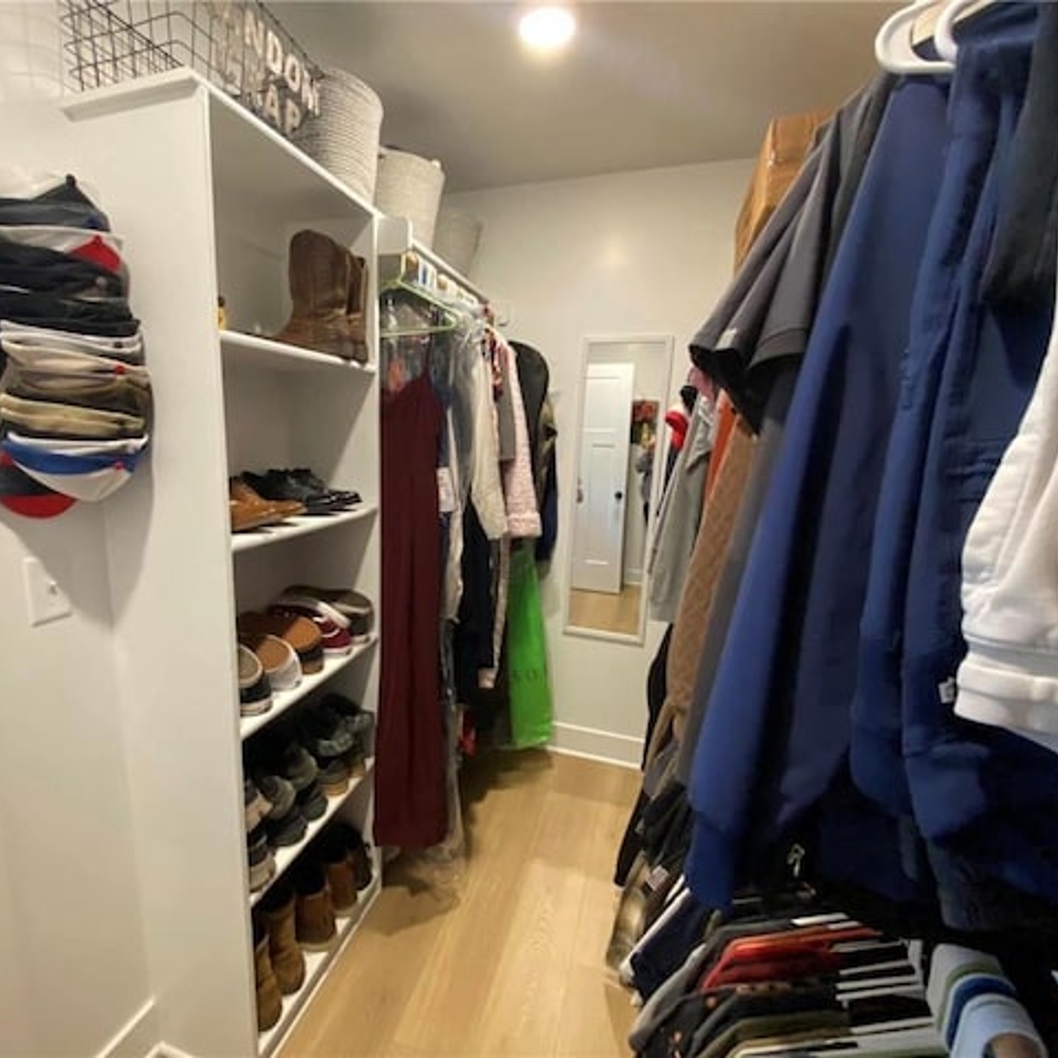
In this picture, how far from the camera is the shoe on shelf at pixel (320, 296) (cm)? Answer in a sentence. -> The estimated depth of the shoe on shelf at pixel (320, 296) from the camera is 163.5cm.
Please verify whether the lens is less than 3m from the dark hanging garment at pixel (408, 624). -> Yep.
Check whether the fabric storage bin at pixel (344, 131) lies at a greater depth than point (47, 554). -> Yep.
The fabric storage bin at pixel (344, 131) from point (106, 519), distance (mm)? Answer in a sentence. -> The segment joining the fabric storage bin at pixel (344, 131) and point (106, 519) has a length of 1083mm.
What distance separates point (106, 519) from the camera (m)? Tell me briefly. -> Measured from the camera, point (106, 519) is 1.472m away.
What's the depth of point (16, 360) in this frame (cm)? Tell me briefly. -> Point (16, 360) is at a depth of 121.2cm.
